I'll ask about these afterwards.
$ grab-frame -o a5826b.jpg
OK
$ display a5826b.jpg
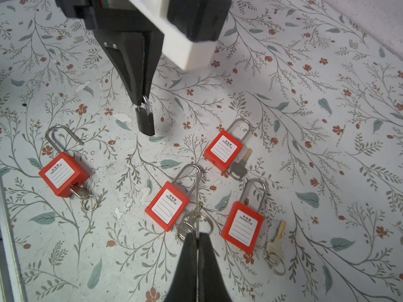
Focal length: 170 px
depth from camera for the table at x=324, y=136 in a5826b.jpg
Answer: approximately 279 millimetres
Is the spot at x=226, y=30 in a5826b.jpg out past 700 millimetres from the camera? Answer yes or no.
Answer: no
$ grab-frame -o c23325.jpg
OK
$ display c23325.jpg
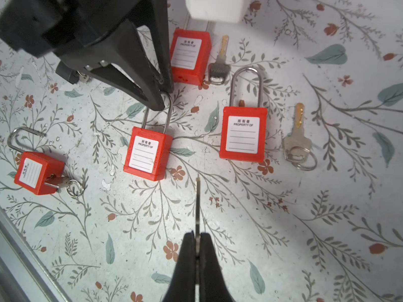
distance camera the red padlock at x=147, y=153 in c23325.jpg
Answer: approximately 168 millimetres
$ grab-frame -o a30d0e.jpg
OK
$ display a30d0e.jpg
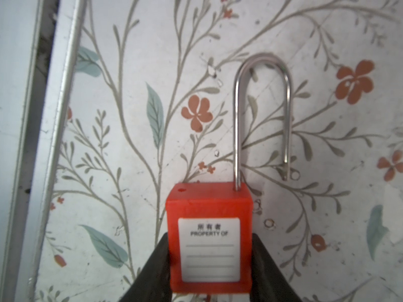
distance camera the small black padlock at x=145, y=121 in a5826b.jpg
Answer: approximately 216 millimetres
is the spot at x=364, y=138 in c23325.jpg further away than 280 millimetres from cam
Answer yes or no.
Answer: no
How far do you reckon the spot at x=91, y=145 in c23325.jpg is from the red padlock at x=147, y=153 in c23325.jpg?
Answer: approximately 92 millimetres
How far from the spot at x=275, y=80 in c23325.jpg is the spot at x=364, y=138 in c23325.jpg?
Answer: approximately 90 millimetres
